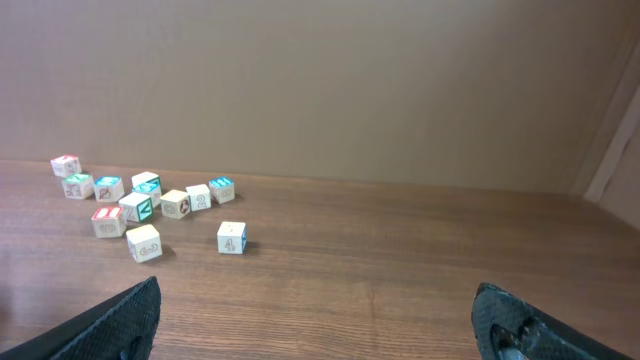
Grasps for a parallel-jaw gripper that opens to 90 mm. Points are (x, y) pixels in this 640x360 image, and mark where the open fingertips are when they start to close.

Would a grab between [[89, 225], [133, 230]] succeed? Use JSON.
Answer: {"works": true}

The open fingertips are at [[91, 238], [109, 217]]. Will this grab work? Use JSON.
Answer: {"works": true}

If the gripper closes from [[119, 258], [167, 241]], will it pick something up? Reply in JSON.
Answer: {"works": true}

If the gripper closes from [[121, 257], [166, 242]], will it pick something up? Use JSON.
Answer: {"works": true}

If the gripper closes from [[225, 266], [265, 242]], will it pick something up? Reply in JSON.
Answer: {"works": false, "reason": "slips"}

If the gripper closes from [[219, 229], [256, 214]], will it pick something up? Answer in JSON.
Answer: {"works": false, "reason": "misses"}

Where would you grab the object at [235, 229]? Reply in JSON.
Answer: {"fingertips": [[212, 242], [253, 244]]}

